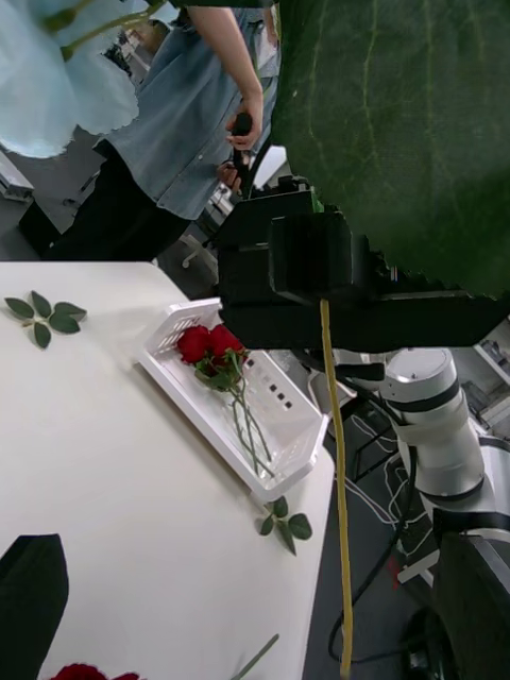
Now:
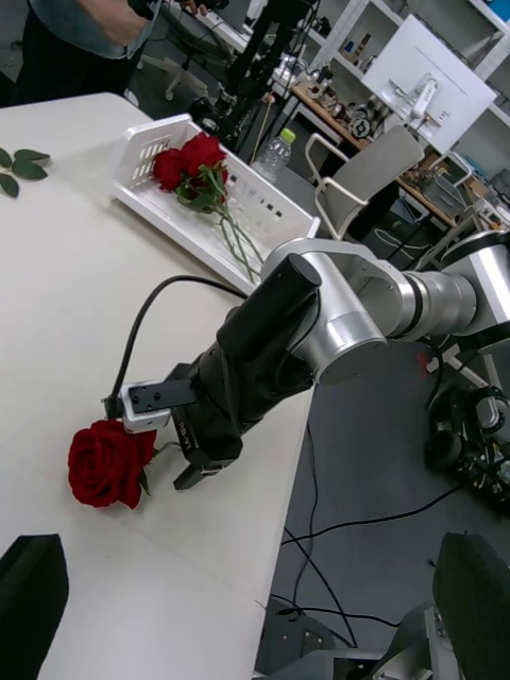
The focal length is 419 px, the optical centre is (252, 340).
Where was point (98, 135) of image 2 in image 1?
[133, 299]
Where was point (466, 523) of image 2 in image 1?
out of view
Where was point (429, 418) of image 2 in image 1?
[400, 644]
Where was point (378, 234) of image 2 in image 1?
[354, 421]
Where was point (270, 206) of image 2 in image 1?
[281, 395]
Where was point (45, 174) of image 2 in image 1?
[78, 329]
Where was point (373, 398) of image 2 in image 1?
[340, 609]
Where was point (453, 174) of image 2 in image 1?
hidden
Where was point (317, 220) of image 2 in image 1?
[325, 417]
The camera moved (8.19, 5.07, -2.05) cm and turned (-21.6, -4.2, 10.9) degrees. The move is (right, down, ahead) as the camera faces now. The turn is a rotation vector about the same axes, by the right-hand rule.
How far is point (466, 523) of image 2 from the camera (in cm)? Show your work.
Match in image 1: out of view, so can't triangulate
Depth by eye ~ 208.6 cm
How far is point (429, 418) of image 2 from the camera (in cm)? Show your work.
Match in image 1: (400, 644)
Lens distortion: too large to triangulate
Depth by eye ~ 248.7 cm
